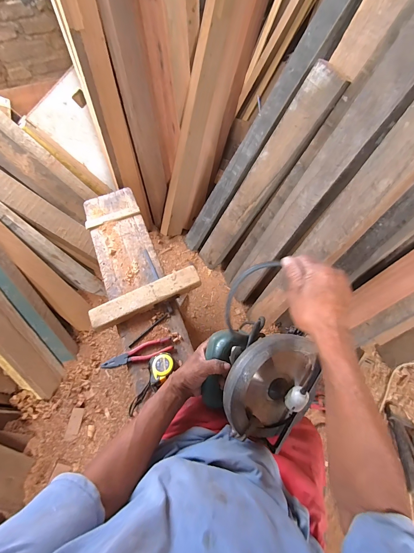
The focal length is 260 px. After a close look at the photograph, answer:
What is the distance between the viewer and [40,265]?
1.088 meters

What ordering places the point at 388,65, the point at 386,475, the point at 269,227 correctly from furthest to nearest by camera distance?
the point at 269,227, the point at 388,65, the point at 386,475

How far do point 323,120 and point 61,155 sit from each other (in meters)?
1.213

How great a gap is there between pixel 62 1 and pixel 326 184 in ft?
3.243

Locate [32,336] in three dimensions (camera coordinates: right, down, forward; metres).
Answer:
(-0.622, 0.214, 0.941)

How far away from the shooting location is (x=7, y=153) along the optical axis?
1059mm

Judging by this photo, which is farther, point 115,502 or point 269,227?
point 269,227

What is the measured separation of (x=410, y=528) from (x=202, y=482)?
24.6 centimetres

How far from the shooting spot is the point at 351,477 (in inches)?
12.43

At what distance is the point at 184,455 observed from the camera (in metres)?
0.465

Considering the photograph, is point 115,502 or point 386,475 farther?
point 115,502

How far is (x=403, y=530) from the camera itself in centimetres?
28.0

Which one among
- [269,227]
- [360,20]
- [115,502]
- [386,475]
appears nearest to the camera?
[386,475]

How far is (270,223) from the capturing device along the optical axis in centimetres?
111.2

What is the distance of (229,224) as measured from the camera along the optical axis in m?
1.279

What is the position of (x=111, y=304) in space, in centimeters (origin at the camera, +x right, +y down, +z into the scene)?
(-27.5, 7.9, 75.9)

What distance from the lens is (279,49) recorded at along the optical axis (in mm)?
1337

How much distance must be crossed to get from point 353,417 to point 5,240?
1.155 meters

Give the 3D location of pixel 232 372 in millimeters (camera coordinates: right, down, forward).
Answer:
(45, 171, 471)

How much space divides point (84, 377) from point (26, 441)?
0.253 metres

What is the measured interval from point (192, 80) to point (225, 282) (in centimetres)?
98.7

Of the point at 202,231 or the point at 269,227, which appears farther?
the point at 202,231

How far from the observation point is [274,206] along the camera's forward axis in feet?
3.566
